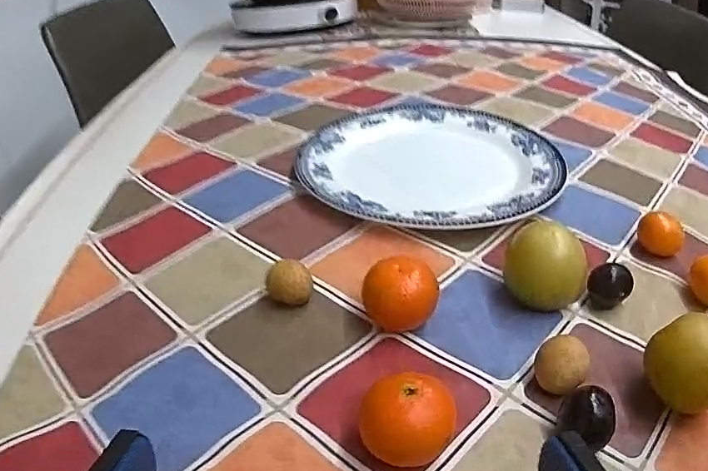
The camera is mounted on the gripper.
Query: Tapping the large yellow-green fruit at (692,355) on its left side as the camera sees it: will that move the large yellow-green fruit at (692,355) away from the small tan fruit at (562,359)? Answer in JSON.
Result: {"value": "yes"}
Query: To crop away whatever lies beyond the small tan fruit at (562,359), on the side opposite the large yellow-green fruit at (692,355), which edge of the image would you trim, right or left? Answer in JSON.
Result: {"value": "left"}
